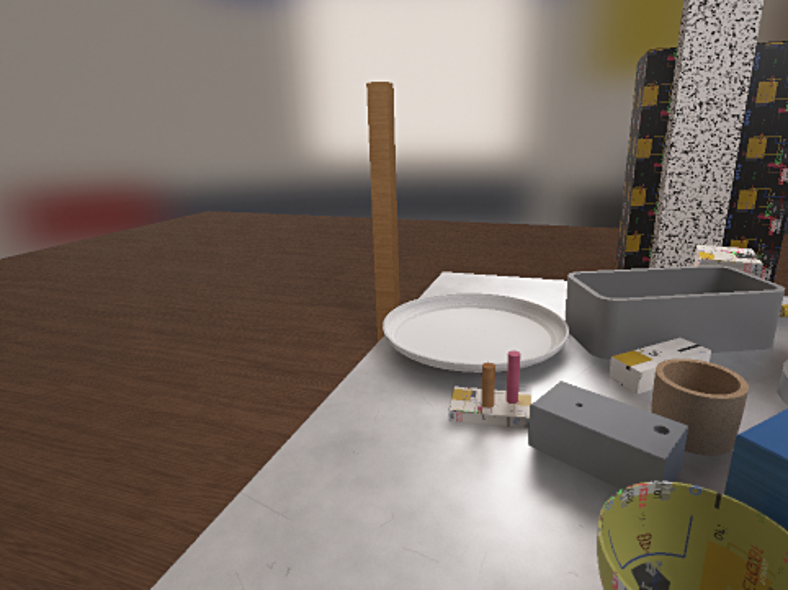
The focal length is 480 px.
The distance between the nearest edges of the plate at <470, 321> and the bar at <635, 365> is 44 mm.
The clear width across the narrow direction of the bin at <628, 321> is 81 mm.
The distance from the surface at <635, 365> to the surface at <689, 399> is 85 mm.
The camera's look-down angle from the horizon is 19 degrees.
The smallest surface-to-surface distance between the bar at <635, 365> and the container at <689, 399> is 26 mm.
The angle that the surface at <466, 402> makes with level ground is 1 degree.
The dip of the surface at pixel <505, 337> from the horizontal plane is 0 degrees.
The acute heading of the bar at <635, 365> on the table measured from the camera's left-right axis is 22 degrees.
